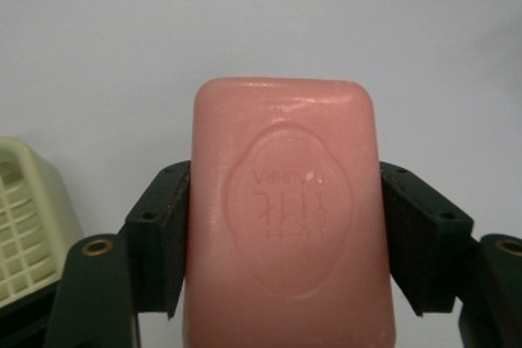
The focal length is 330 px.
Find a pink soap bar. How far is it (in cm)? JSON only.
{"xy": [288, 283], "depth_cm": 6.8}
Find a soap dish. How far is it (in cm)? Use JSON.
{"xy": [2, 230], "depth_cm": 17.2}
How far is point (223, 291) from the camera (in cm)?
6.8
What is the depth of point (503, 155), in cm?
23.0
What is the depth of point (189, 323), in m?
0.070
